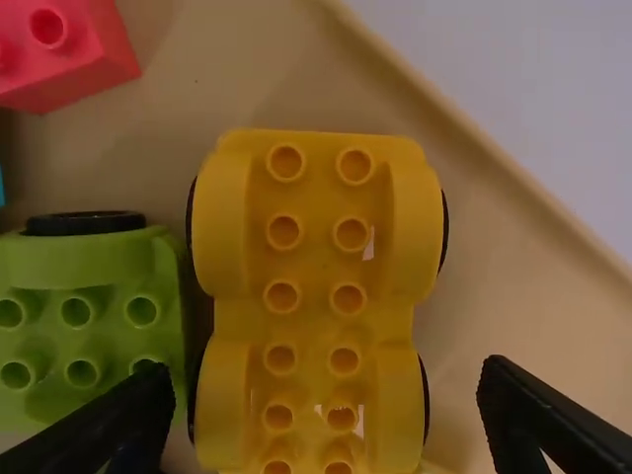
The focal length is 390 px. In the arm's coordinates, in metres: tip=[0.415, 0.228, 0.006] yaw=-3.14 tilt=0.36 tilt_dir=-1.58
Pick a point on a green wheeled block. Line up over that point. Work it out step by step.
Green wheeled block: pixel (110, 341)
Spot straight below the gripper: (326, 375)
Offset right in the picture: about -0.054 m
Offset up in the picture: about 0.010 m
Picture right, in the arm's axes = (cos(yaw), sin(yaw)) = (cos(-3.14), sin(-3.14)) = (-1.000, -0.002)
Picture up, in the arm's axes = (-sin(yaw), cos(yaw)) = (0.002, -1.000)
Move = offset right * picture right + offset up * picture up = -0.054 * (-1.000, -0.002) + 0.010 * (0.002, -1.000) = (0.054, -0.010) m
Goal = tip + move = (0.415, 0.228) + (0.054, -0.010) = (0.469, 0.218) m
Distance to move = sqrt(0.054^2 + (-0.010)^2) = 0.055 m
Already lined up (within 0.02 m)? 0.055 >= 0.02, so no
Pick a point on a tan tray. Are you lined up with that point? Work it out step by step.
Tan tray: pixel (494, 268)
Spot straight below the gripper: (326, 375)
Offset right in the picture: about 0.053 m
Offset up in the picture: about 0.023 m
Picture right, in the arm's axes = (cos(yaw), sin(yaw)) = (cos(-3.14), sin(-3.14)) = (-1.000, -0.002)
Picture up, in the arm's axes = (-sin(yaw), cos(yaw)) = (0.002, -1.000)
Move = offset right * picture right + offset up * picture up = 0.053 * (-1.000, -0.002) + 0.023 * (0.002, -1.000) = (-0.053, -0.023) m
Goal = tip + move = (0.415, 0.228) + (-0.053, -0.023) = (0.362, 0.205) m
Distance to move = sqrt((-0.053)^2 + (-0.023)^2) = 0.058 m
Lined up (within 0.02 m)? 0.058 >= 0.02, so no
